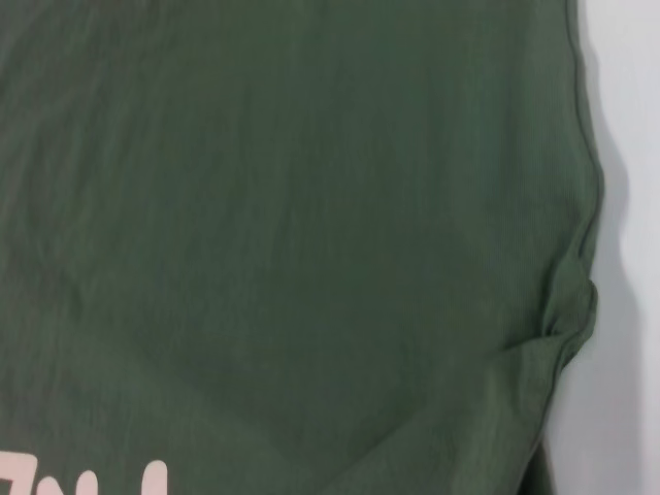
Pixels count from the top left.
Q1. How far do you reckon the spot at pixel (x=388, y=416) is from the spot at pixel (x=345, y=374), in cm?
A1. 2.4cm

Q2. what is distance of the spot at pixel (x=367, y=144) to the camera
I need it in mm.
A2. The camera is 288mm from the spot at pixel (x=367, y=144).

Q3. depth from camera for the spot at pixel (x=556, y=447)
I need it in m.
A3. Looks like 0.207m.

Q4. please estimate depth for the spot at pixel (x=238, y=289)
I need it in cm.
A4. Its depth is about 28.5cm.

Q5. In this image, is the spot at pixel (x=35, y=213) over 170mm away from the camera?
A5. Yep

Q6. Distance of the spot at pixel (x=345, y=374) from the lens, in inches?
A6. The spot at pixel (x=345, y=374) sits about 9.7in away.

